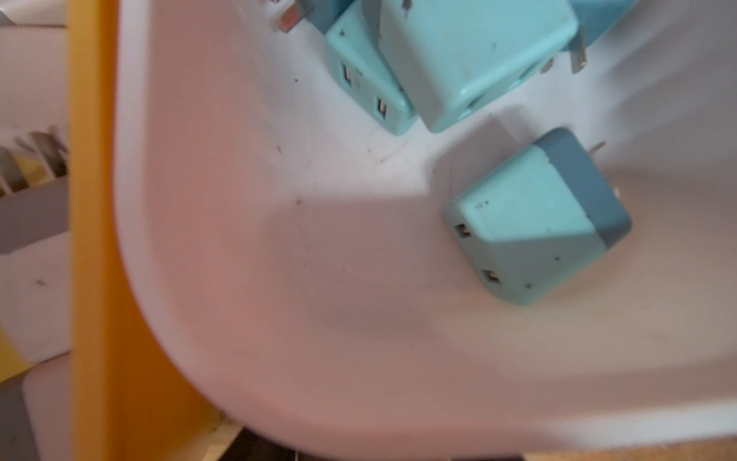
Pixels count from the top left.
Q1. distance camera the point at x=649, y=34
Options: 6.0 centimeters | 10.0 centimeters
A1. 10.0 centimeters

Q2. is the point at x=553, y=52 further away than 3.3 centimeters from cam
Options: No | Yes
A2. Yes

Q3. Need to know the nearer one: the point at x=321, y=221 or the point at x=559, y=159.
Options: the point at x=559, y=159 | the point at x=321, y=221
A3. the point at x=559, y=159

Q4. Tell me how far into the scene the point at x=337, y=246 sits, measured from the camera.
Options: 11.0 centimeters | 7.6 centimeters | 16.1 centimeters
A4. 11.0 centimeters

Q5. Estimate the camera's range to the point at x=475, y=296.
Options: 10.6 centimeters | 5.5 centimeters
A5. 10.6 centimeters

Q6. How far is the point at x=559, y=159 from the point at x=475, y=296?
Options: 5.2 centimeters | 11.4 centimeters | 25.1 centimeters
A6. 5.2 centimeters

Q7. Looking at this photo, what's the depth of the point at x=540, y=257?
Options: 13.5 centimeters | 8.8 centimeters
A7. 8.8 centimeters

